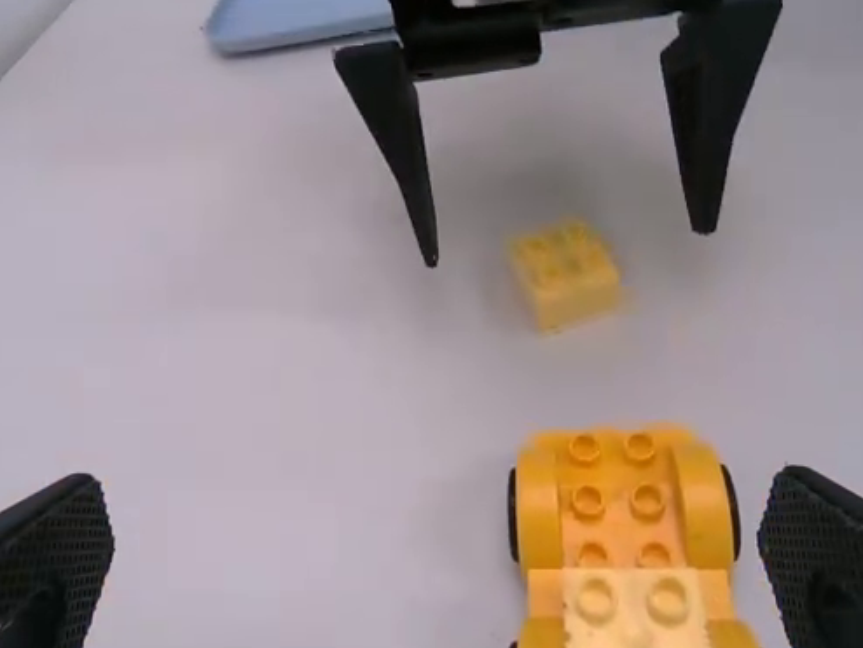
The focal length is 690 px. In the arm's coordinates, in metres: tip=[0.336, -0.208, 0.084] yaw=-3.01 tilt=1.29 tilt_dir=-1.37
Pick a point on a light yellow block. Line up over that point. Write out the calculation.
Light yellow block: pixel (568, 276)
Going straight down, the gripper lands: below the picture
Error right in the picture ≈ 0.027 m
Error up in the picture ≈ 0.137 m
Picture right, in the arm's axes = (cos(yaw), sin(yaw)) = (cos(-3.01), sin(-3.01)) = (-0.991, -0.131)
Picture up, in the arm's axes = (-sin(yaw), cos(yaw)) = (0.131, -0.991)
Move = error right * picture right + error up * picture up = 0.027 * (-0.991, -0.131) + 0.137 * (0.131, -0.991) = (-0.009, -0.139) m
Goal = tip + move = (0.336, -0.208) + (-0.009, -0.139) = (0.327, -0.347) m
Distance to move = sqrt((-0.009)^2 + (-0.139)^2) = 0.139 m
Lined up to begin with (within 0.02 m)? 0.139 >= 0.02, so no
